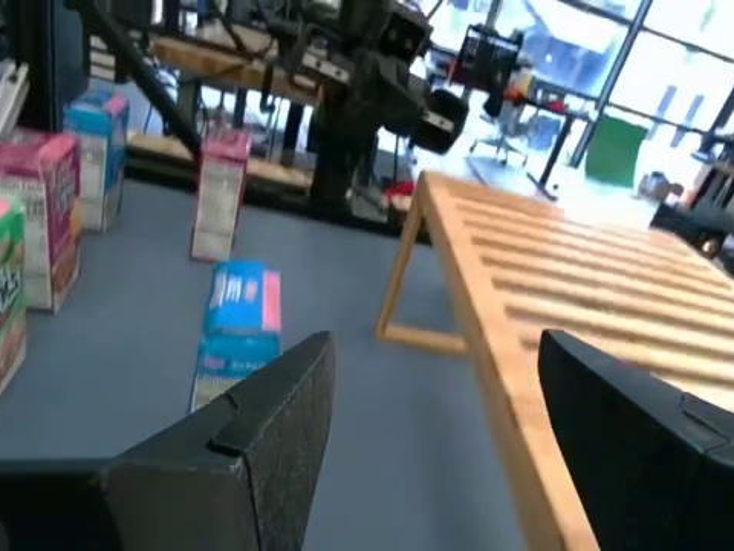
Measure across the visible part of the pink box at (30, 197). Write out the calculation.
Actual size ≈ 12.8 cm
Edges: (28, 132), (34, 306)
Apparent size = sqrt((34 - 28)^2 + (306 - 132)^2) = 174 px
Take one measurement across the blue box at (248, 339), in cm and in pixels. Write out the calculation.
Actual size ≈ 3.5 cm
Edges: (204, 333), (278, 343)
Apparent size = sqrt((278 - 204)^2 + (343 - 333)^2) = 75 px
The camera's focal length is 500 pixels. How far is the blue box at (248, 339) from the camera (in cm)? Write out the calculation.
Depth = focal length * actual size / apparent size = 500 * 3.5 / 75 = 23.3 cm
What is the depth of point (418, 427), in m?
0.387
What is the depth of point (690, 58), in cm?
406.8
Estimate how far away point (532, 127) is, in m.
4.268
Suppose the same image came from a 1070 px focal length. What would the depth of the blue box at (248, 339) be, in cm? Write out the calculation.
Depth = focal length * actual size / apparent size = 1070 * 3.5 / 75 = 49.9 cm
